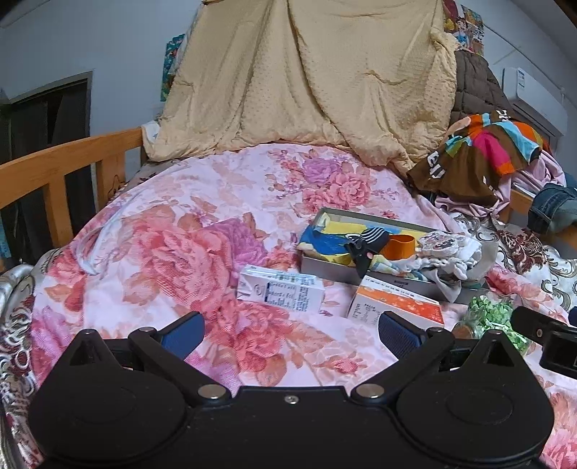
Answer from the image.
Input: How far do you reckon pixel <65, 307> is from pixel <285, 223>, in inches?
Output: roughly 17.4 inches
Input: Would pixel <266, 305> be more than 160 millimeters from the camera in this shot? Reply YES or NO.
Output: YES.
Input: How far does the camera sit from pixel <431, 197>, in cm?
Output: About 79.6 centimeters from the camera.
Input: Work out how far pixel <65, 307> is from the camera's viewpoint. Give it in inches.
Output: About 7.8 inches from the camera.
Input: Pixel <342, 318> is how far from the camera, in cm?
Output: Maybe 33.7 centimeters.
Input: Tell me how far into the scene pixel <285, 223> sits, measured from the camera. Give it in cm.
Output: Roughly 56.6 centimeters.
